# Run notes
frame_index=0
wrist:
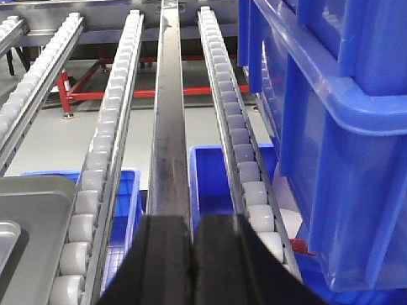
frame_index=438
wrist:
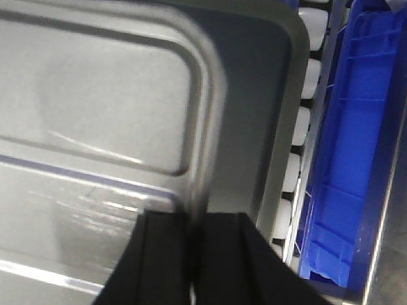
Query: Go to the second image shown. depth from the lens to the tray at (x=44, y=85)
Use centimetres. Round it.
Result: 13
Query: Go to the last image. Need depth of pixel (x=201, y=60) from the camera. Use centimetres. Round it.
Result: 12
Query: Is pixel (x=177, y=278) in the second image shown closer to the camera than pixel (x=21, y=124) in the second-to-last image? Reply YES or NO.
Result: YES.
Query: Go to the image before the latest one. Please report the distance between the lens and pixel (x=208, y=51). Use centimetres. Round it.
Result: 83
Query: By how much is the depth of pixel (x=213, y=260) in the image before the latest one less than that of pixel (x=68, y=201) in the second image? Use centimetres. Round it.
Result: 4
